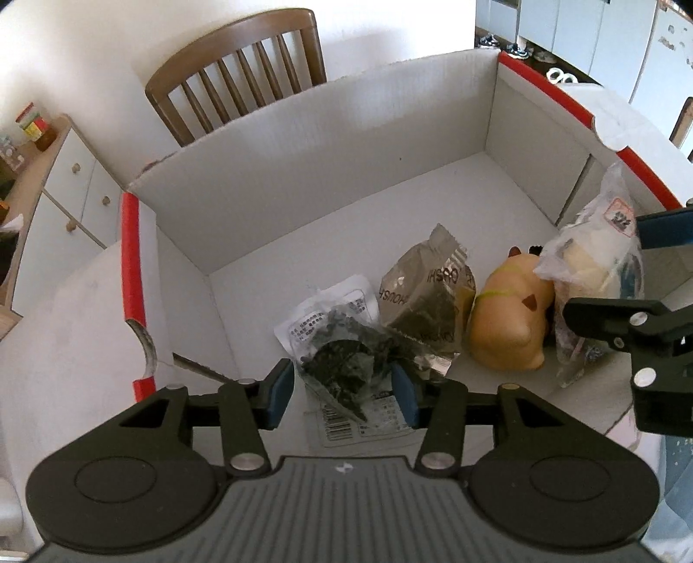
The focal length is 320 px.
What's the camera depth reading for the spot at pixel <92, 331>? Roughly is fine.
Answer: around 10 inches
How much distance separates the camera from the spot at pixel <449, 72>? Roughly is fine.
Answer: around 7 inches
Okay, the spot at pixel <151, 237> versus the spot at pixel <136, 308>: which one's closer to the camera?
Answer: the spot at pixel <136, 308>
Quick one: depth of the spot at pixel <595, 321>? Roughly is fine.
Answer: around 4 inches
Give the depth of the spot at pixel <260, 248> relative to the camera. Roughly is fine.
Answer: around 10 inches
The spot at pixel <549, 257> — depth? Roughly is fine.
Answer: around 5 inches
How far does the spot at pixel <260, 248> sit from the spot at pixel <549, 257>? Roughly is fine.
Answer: around 8 inches
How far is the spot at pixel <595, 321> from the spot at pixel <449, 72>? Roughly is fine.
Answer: around 7 inches
